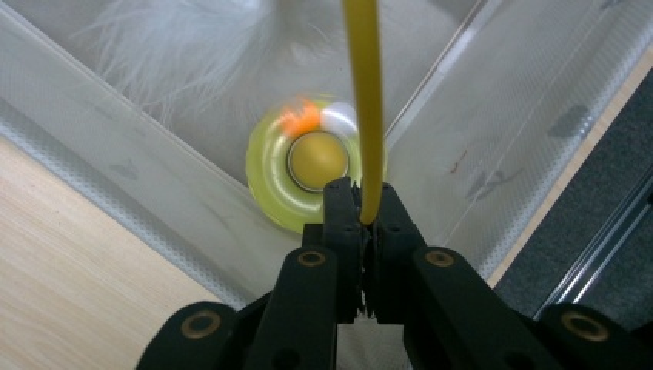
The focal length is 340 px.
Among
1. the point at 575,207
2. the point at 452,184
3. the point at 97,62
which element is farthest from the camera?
the point at 575,207

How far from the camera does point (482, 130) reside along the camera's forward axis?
145mm

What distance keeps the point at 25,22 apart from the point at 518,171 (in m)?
0.355

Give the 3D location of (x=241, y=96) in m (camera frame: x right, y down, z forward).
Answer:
(-0.069, -0.072, 0.273)

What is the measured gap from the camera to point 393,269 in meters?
0.081

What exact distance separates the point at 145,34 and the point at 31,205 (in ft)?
0.542

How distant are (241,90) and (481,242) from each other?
0.229 metres

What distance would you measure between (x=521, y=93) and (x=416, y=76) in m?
0.158

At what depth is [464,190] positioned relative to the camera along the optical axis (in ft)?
0.420

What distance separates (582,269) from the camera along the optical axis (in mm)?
1022

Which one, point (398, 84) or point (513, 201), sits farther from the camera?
point (398, 84)

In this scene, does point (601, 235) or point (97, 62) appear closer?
point (97, 62)

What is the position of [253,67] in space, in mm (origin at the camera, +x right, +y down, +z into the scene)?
(-59, -96, 272)

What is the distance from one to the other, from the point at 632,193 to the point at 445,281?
1.315 m

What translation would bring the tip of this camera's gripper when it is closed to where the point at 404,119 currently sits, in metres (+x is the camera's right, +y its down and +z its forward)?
(0.057, -0.061, 0.168)

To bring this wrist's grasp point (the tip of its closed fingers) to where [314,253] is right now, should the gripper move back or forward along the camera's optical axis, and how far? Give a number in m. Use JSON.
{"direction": "back", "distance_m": 0.035}

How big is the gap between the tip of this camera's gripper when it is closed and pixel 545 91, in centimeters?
7.8

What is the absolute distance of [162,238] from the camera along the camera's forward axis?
0.087m

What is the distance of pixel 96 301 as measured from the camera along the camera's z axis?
0.898 ft

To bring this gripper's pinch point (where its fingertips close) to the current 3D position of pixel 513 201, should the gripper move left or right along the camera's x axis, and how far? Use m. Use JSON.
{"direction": "right", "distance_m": 0.046}

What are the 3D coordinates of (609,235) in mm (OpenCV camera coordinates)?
(869, 155, 1020)

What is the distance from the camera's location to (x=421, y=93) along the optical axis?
0.281m

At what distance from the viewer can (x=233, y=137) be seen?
274mm

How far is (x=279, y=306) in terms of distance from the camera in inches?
2.39

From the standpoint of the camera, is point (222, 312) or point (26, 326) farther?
point (26, 326)

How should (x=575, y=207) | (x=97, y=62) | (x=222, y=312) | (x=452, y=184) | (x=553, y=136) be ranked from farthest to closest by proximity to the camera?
(x=575, y=207), (x=97, y=62), (x=452, y=184), (x=553, y=136), (x=222, y=312)

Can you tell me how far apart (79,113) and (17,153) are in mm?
61
